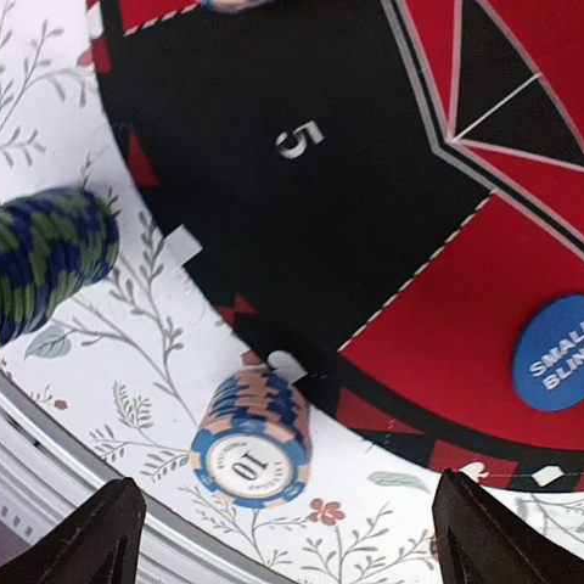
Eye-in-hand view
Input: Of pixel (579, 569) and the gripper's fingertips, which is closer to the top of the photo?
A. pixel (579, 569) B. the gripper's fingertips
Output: B. the gripper's fingertips
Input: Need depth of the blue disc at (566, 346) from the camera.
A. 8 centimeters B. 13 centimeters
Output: B. 13 centimeters
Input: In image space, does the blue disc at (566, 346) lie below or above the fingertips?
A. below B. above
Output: B. above
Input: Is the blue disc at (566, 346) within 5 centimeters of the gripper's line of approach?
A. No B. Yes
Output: A. No
